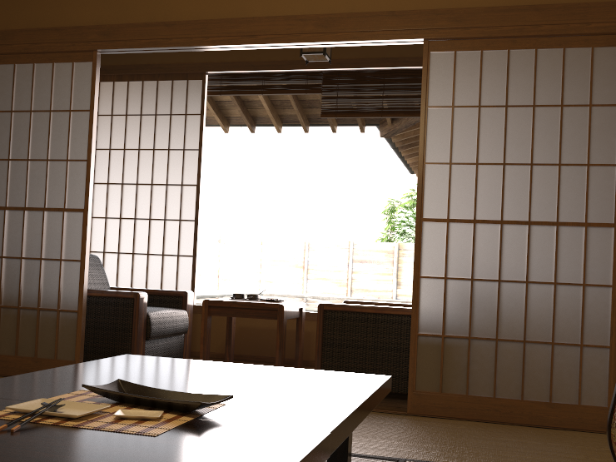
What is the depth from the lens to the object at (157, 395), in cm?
174.2
